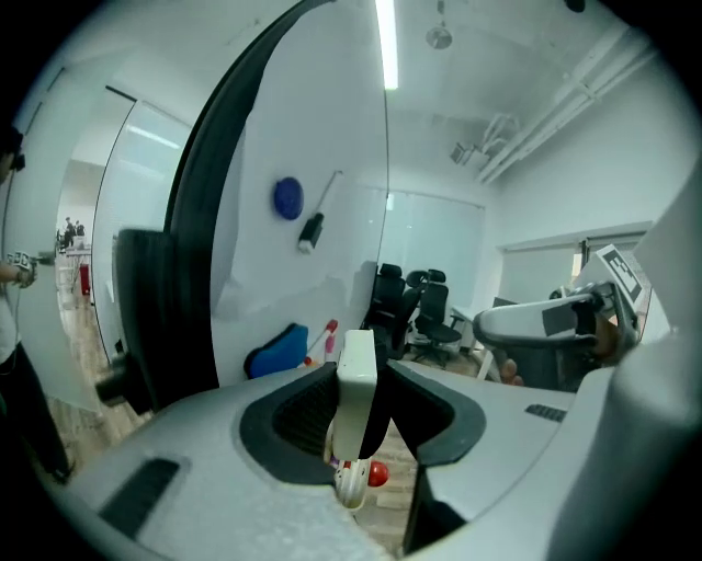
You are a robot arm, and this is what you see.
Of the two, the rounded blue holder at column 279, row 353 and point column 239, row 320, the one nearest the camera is point column 239, row 320.
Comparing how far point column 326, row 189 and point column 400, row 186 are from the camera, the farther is point column 400, row 186.
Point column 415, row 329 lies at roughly 2.19 m from the camera.
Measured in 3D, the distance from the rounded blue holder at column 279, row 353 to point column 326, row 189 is 0.16 m.
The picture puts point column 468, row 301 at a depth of 2.29 m.
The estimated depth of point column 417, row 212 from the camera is 2.33 m.
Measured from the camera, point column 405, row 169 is 2.29 m away.
